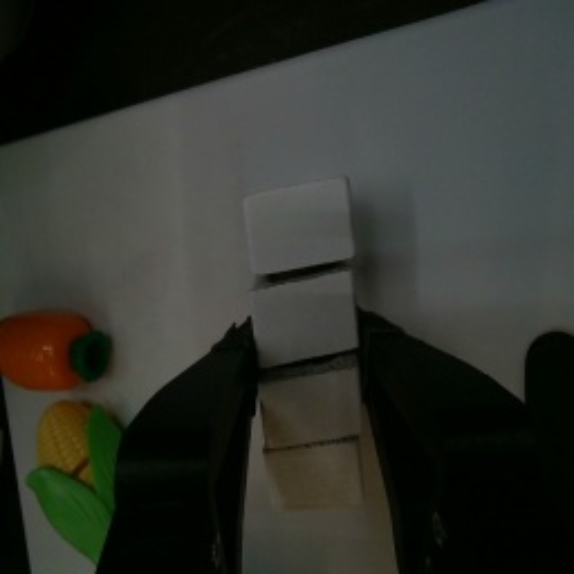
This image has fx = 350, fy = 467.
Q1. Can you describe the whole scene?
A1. Two black gripper fingers sit on either side of a line of whitish blocks on a pale surface. At the left are an orange toy carrot with a green top and a yellow toy corn cob with green leaves. The area beyond the far edge of the surface is nearly black.

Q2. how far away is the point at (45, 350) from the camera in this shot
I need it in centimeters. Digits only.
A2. 18.1

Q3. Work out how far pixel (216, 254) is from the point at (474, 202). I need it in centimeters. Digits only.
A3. 11.6

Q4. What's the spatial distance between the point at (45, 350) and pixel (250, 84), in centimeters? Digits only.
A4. 14.5

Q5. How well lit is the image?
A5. Dim and underexposed

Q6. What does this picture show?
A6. A dark gripper is around a row of pale blocks over a white surface, with a toy carrot and a toy ear of corn off to the left.

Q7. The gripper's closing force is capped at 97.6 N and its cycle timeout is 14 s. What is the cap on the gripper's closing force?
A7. The closing force is capped at 97.6 N.

